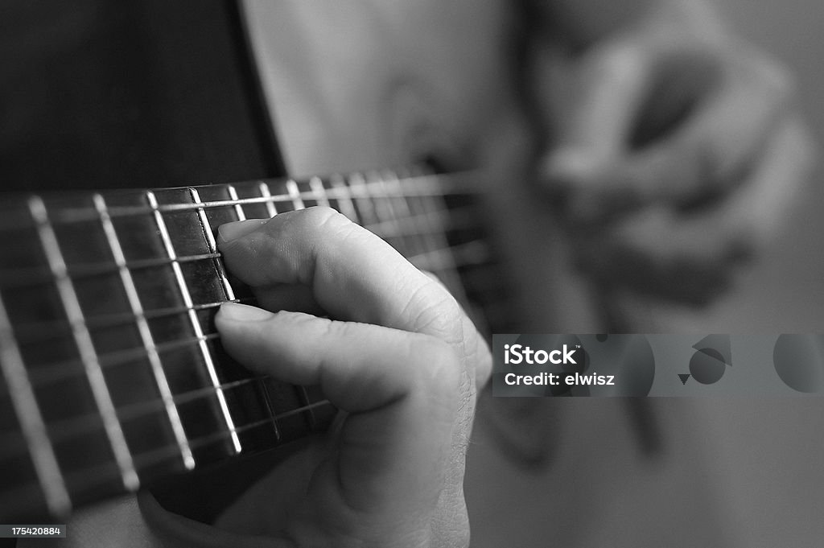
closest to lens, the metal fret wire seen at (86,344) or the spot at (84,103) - the metal fret wire seen at (86,344)
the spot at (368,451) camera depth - 17.2cm
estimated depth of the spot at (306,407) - 17.8cm
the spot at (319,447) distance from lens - 19.4cm
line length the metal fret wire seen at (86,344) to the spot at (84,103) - 7.0cm
